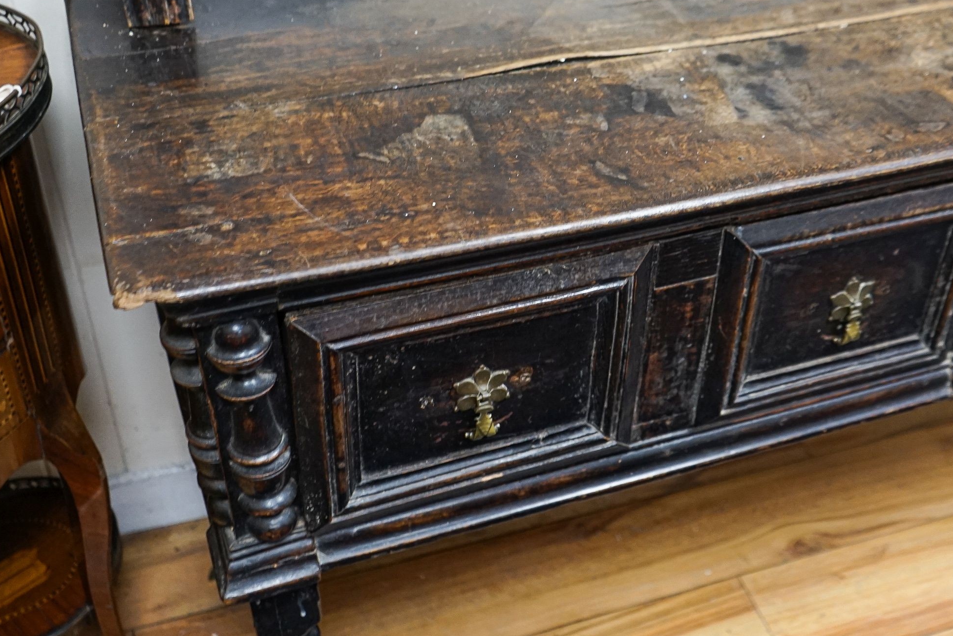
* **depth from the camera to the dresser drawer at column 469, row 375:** 119 cm
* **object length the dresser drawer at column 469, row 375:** 26 cm
